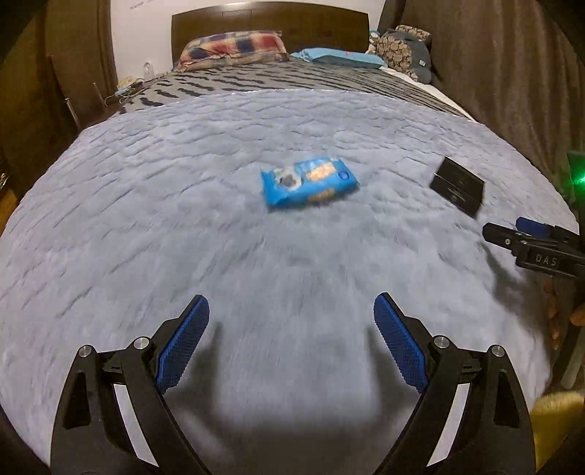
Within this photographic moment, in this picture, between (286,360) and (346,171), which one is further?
(346,171)

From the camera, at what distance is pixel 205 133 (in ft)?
0.98

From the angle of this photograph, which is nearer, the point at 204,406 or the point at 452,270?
the point at 204,406

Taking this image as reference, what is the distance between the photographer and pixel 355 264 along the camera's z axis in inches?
6.44

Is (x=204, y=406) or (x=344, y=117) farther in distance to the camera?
(x=344, y=117)

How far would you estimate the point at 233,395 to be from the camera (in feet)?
0.32

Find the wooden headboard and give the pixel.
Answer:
[271,25]

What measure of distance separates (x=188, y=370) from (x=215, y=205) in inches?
5.55

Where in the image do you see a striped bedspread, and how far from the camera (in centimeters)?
[292,78], 64.7 centimeters

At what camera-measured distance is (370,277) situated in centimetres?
15.6

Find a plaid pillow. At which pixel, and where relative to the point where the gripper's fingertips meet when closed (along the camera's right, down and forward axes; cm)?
(234,45), offset (-32.8, -109.9, 76.7)

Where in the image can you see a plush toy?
(402, 50)

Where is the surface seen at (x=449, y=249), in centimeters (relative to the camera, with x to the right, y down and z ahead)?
(14.5, 1.3, 17.2)

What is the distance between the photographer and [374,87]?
0.66 m

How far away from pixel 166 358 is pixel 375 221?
18.7 cm

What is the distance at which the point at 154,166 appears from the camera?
0.24 meters

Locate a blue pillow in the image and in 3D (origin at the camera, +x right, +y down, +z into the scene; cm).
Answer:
[340,58], at (28.3, -105.0, 100.9)

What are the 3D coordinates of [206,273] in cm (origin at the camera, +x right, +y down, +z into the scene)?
(-6.1, 2.7, 14.9)

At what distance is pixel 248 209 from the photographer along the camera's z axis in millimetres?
196

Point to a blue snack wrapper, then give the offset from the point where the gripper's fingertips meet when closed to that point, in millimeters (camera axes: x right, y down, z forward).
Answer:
(309, 181), offset (16, -85, 74)

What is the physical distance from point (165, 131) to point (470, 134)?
736 mm

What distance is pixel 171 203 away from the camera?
0.19m

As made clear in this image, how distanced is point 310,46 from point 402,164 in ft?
5.17
